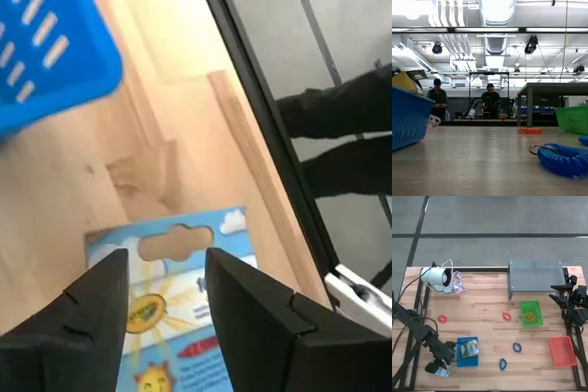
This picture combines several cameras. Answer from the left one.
Between pixel 53,242 and the packet @ 170,296, what's closest to the camera? Answer: Pixel 53,242 is in front.
How far from the camera would you say pixel 389,38 is? [millimetres] Answer: Roughly 2141 mm.
How much distance separates the camera from pixel 6,92? [millimetres] Answer: 115 mm or so.
